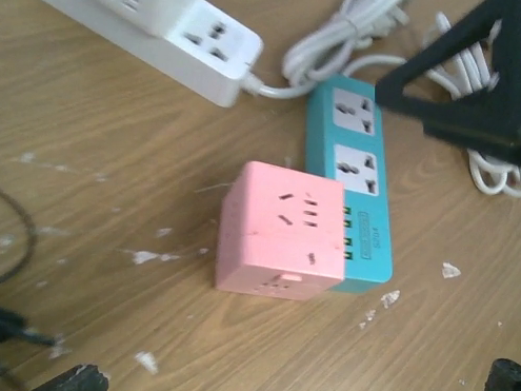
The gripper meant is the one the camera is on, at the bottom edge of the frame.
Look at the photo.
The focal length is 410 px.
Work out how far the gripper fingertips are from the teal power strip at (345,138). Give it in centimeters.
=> Close to 22.5cm.
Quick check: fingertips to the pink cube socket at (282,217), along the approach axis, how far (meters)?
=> 0.129m along the approach axis.
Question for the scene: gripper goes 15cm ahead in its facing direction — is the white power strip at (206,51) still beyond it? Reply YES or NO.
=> YES
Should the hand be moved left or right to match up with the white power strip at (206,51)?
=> I'm going with left.
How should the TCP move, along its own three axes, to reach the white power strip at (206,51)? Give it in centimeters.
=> The gripper should go 5.6cm to the left, 6.8cm up and 22.3cm forward.
